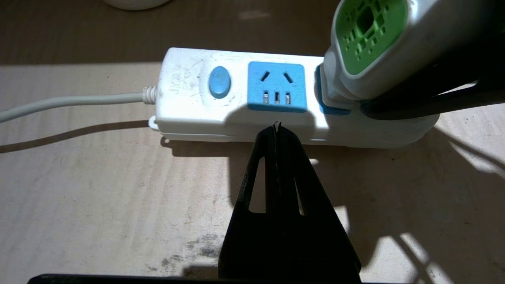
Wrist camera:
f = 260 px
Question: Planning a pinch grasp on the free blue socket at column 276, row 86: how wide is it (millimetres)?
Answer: 30 mm

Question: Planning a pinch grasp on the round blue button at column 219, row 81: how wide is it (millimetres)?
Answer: 11 mm

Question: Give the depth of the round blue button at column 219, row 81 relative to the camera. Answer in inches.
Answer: 5 in

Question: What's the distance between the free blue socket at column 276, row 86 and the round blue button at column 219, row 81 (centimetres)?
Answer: 3 cm

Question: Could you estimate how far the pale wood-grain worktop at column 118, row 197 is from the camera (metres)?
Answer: 0.17 m

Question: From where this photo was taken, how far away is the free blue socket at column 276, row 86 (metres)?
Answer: 0.13 m

